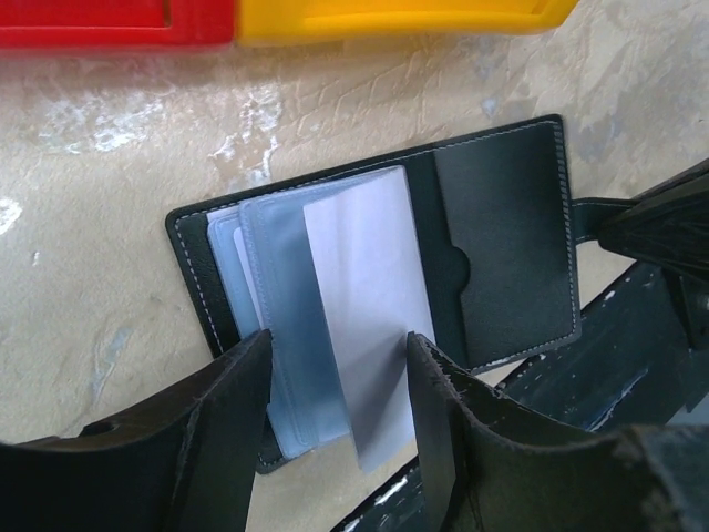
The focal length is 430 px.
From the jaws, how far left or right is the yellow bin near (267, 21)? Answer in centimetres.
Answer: 1.5 cm left
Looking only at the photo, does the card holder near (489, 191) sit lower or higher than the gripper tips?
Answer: Higher
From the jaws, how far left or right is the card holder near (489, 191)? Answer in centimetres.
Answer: 6.0 cm right
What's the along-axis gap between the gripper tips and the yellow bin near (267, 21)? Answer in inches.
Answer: 1.5 in
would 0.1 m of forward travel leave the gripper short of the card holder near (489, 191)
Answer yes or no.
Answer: No
